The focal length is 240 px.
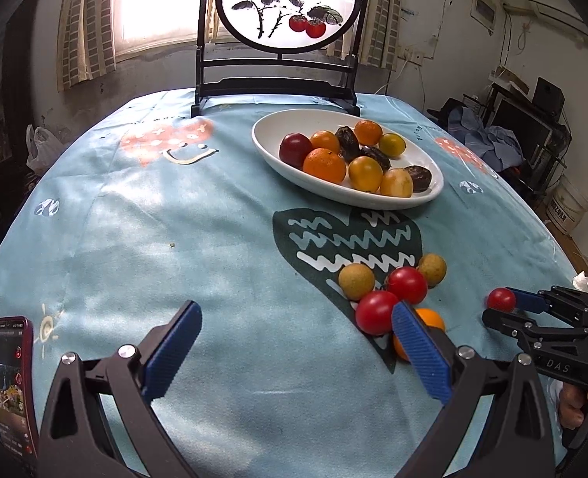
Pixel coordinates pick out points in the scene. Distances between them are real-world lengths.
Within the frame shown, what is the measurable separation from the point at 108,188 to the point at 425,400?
36.2 cm

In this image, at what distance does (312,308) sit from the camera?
0.529ft

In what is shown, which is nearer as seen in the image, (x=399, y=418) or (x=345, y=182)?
(x=399, y=418)

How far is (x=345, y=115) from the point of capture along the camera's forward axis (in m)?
0.372

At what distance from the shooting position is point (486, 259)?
202 millimetres

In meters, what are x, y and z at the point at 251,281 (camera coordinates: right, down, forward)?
(-0.031, 0.031, 0.170)

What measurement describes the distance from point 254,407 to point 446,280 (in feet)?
0.619

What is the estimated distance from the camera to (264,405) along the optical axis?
0.364 ft

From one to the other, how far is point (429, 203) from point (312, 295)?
0.665 ft

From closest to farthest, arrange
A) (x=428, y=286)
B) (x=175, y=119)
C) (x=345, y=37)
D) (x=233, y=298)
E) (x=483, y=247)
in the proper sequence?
(x=233, y=298) < (x=428, y=286) < (x=483, y=247) < (x=175, y=119) < (x=345, y=37)

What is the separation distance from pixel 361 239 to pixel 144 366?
0.192 m

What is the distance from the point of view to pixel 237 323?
0.145 meters

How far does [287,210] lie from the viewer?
8.80 inches

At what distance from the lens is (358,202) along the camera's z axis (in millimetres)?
209

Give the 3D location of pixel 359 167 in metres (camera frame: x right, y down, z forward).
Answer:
(0.066, -0.073, 0.230)

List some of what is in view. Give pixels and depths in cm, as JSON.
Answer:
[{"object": "clustered loose fruits", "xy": [397, 294], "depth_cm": 15.4}]

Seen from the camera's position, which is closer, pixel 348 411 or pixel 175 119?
pixel 348 411

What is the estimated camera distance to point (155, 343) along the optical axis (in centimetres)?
7.1
